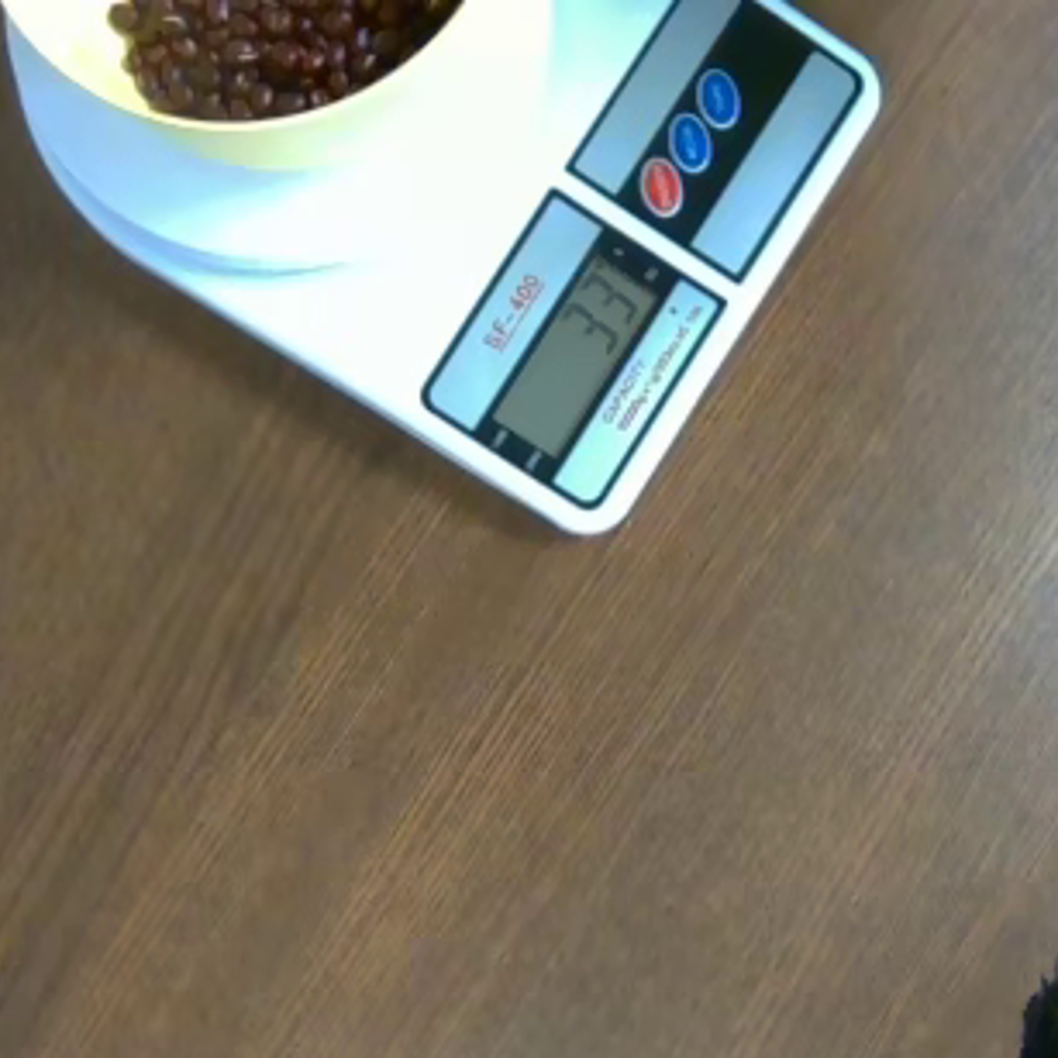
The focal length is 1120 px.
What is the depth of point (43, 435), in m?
0.32
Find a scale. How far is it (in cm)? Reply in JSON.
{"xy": [508, 287], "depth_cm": 29.4}
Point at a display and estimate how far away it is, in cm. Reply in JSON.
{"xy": [608, 308], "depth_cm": 29.6}
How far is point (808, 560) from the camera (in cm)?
30.7
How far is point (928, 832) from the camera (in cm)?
30.0
